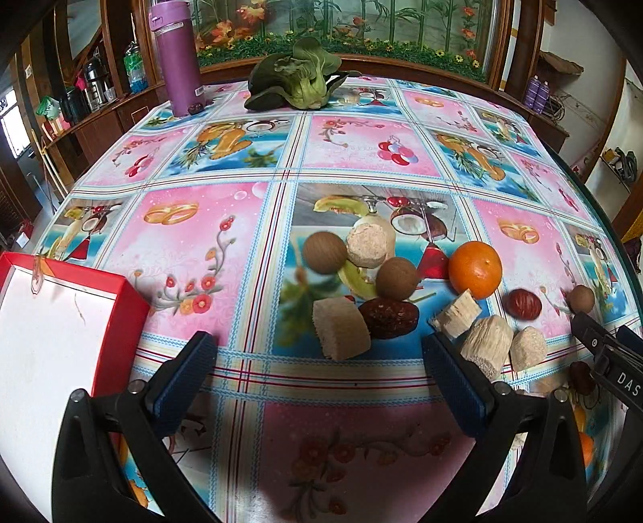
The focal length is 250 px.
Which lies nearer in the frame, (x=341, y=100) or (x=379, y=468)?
(x=379, y=468)

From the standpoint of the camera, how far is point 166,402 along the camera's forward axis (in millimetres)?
61

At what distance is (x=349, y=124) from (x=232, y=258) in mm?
213

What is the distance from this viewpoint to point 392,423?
89mm

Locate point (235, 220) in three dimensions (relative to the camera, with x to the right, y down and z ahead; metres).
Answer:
(-0.057, -0.030, 0.159)

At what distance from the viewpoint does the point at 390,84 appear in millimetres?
350

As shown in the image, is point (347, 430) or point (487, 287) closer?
point (347, 430)

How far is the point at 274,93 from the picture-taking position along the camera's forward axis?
259mm

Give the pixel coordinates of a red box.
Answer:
[60,322]

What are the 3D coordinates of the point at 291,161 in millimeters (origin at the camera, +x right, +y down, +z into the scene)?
(-24, -89, 199)

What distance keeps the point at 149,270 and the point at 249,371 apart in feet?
0.319

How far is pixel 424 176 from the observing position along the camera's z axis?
191 millimetres

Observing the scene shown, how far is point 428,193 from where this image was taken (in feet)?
0.582

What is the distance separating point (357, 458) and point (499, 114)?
22.85 inches

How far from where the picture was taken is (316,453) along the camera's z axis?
82mm

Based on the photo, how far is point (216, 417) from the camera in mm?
90

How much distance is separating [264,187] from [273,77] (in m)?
0.175
